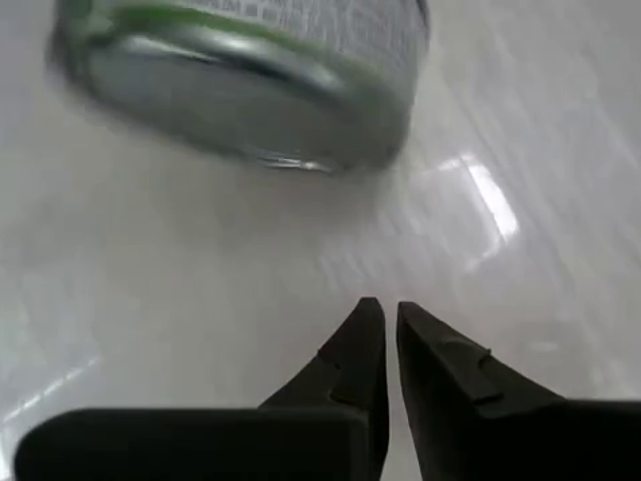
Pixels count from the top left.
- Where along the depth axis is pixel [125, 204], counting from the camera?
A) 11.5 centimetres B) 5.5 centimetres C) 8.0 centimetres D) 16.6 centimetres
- D)
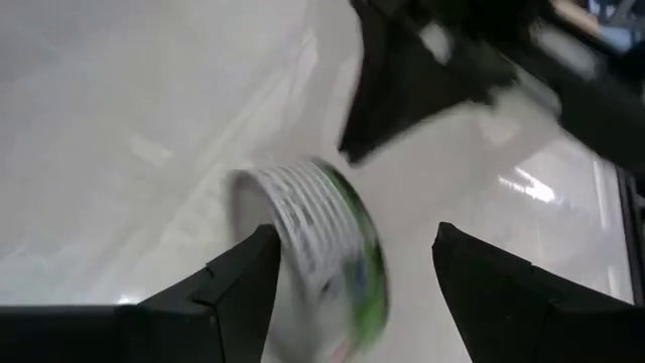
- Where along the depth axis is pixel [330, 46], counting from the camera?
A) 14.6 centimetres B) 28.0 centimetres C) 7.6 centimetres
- B)
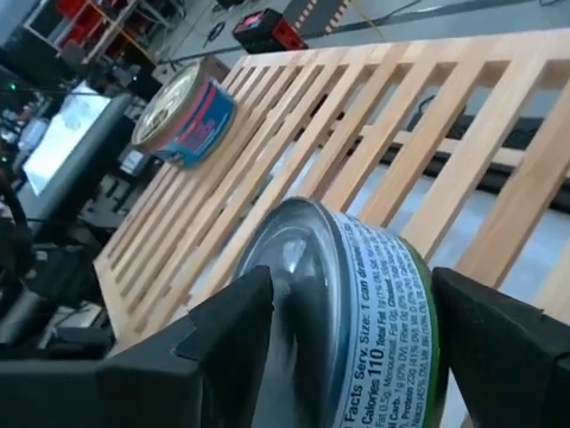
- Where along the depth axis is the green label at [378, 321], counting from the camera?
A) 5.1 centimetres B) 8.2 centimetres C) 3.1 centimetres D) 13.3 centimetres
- B)
